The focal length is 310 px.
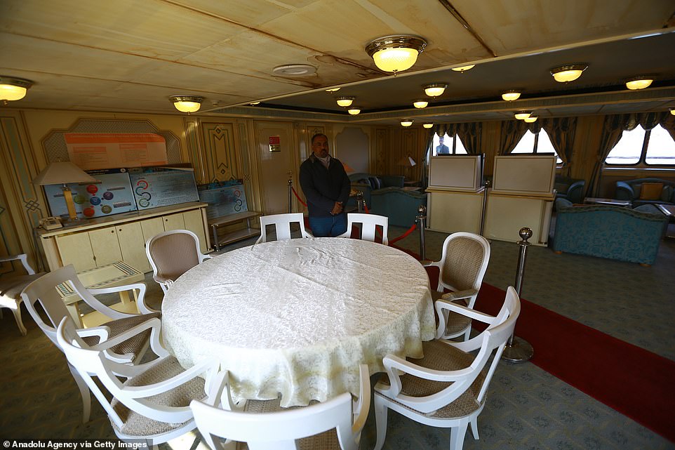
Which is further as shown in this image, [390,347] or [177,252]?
[177,252]

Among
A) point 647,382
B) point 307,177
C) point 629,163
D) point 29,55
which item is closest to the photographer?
point 29,55

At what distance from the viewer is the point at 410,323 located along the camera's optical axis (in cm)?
152

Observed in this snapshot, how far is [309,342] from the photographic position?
1305mm

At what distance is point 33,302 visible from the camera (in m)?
1.59

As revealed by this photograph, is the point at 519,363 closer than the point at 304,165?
Yes

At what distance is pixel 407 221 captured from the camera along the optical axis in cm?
561

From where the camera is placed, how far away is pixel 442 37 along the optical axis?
1.69 metres

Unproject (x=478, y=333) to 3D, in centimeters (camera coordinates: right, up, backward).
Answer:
(117, -90, -255)

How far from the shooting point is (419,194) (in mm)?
5402

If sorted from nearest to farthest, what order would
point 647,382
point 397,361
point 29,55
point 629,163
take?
point 397,361 → point 29,55 → point 647,382 → point 629,163

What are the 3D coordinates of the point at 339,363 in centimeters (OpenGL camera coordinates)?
(1, -60, -133)

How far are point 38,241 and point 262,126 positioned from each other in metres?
3.79

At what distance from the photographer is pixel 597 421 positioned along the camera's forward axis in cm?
173

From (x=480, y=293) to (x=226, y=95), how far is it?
3377mm

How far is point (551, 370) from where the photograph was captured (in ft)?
6.98

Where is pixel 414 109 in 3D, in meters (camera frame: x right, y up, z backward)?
(1.59, 2.38, -6.35)

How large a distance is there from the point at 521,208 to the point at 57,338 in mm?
5166

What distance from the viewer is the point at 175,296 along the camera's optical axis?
69.2 inches

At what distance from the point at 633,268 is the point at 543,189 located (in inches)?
55.0

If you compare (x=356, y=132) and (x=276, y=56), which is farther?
(x=356, y=132)

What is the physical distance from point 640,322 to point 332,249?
272 cm

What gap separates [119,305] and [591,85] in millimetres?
6556
